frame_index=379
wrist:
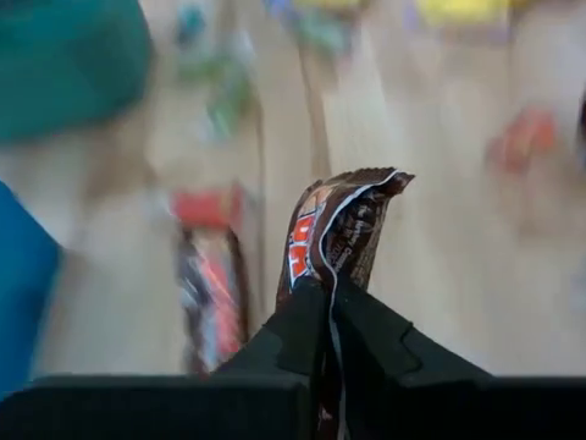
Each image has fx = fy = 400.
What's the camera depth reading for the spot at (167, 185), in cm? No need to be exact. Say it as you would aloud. twenty-seven centimetres
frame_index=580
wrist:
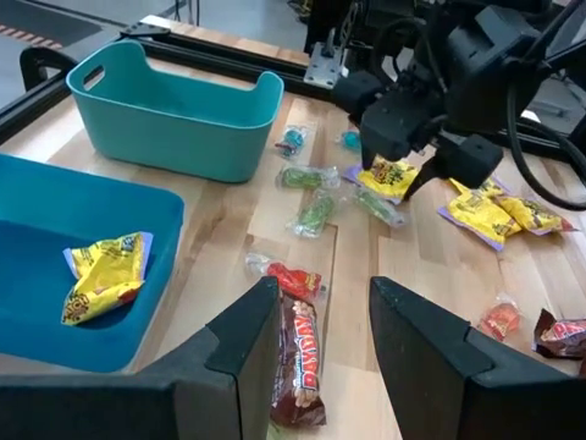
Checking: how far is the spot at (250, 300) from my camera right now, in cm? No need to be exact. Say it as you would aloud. nine centimetres
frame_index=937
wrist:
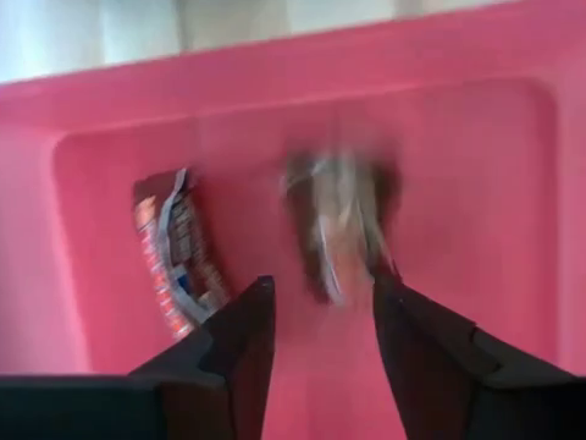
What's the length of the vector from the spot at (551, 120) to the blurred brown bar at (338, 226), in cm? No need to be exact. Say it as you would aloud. ten centimetres
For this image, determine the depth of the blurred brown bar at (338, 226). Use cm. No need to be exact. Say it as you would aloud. seventeen centimetres
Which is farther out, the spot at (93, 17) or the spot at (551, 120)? the spot at (93, 17)
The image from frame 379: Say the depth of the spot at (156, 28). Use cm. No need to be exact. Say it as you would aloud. thirty-nine centimetres
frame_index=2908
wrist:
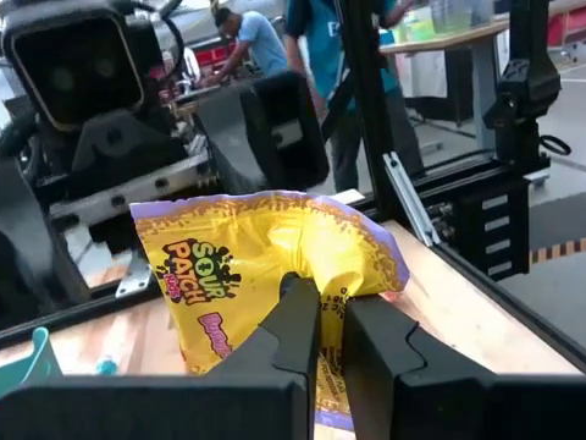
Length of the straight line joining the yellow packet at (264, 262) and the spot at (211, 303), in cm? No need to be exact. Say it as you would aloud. two centimetres
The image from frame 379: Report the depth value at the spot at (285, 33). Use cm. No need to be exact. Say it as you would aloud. thirty-four centimetres
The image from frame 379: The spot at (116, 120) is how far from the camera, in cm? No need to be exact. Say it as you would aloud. thirty-three centimetres
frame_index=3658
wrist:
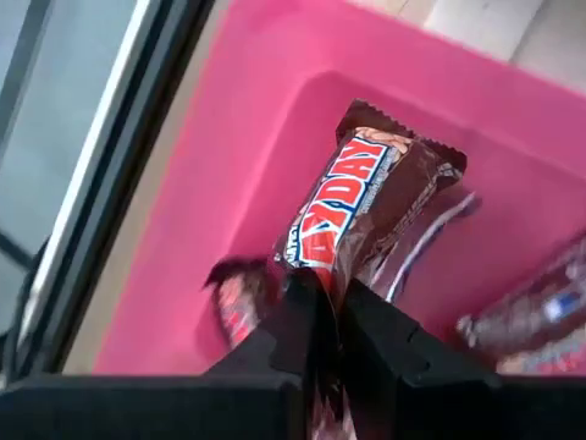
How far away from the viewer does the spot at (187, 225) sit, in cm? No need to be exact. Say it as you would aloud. seventeen centimetres
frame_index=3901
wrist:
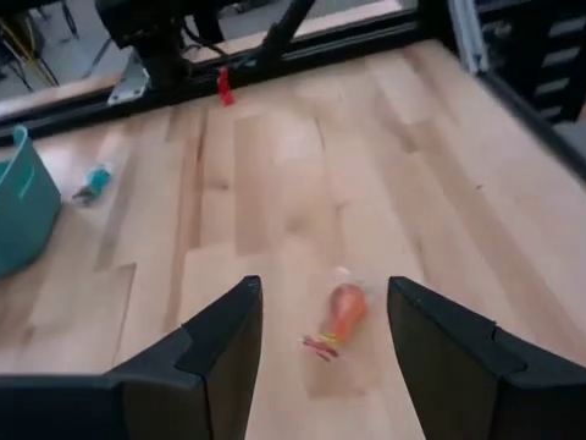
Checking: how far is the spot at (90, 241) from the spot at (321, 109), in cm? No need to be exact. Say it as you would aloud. twenty-eight centimetres
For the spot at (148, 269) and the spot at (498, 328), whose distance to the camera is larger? the spot at (148, 269)
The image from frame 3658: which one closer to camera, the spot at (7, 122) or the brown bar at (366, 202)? the brown bar at (366, 202)
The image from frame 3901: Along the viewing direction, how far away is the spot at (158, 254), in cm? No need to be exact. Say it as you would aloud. thirty-four centimetres
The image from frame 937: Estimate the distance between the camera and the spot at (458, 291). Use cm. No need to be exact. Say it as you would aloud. eighteen centimetres
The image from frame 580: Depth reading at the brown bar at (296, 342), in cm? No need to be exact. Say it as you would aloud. twenty-eight centimetres
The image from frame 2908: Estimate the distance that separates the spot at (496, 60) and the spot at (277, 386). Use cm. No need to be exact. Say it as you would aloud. two hundred fifty-six centimetres
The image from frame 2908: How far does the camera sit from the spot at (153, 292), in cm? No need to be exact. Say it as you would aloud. fifty-nine centimetres
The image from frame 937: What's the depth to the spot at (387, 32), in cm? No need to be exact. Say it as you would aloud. ten centimetres
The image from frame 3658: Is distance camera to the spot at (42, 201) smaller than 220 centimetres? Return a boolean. true
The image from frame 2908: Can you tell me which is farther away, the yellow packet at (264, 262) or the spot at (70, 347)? the spot at (70, 347)
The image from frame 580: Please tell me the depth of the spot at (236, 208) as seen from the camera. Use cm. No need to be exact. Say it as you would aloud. forty centimetres
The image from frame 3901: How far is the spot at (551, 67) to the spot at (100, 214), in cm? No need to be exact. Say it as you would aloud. sixty-one centimetres
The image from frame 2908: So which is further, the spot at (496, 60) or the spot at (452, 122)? the spot at (452, 122)
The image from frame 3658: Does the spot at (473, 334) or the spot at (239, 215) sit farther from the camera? the spot at (239, 215)
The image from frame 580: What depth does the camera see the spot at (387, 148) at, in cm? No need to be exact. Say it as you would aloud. thirty-six centimetres
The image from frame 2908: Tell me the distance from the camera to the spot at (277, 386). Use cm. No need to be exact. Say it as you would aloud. three centimetres
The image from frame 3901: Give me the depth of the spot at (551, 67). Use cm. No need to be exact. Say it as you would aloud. fifty-four centimetres
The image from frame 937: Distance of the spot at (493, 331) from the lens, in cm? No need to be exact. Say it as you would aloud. eighteen centimetres
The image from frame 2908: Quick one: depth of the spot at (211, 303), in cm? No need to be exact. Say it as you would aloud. eleven centimetres
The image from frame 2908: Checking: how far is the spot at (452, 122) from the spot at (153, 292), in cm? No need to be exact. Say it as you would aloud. three hundred forty-four centimetres
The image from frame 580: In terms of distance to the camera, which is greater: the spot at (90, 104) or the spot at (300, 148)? the spot at (300, 148)
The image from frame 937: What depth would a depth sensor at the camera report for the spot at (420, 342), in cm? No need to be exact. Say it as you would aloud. eight centimetres
